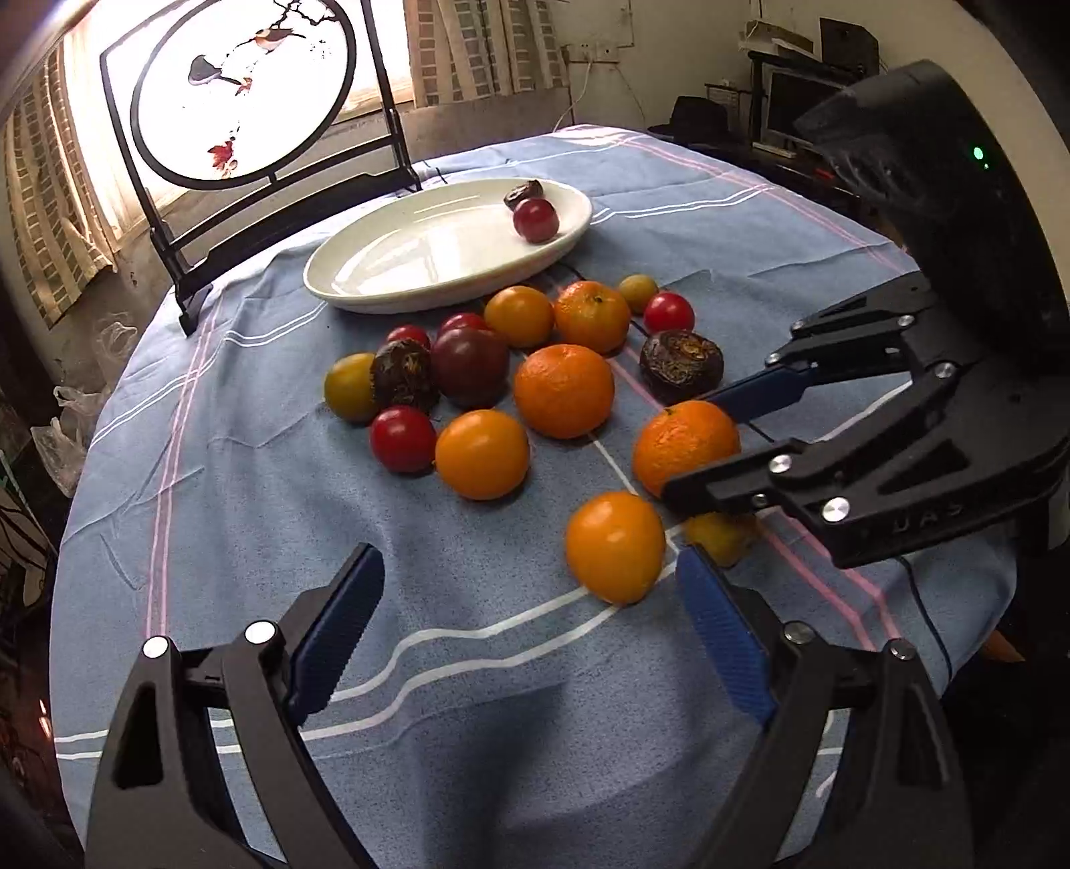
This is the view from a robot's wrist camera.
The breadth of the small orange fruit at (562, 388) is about 4.4 centimeters.
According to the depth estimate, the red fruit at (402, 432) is 17.7 centimeters from the camera.
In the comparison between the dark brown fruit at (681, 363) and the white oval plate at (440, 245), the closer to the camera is the dark brown fruit.
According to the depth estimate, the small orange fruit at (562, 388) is 17.0 centimeters from the camera.
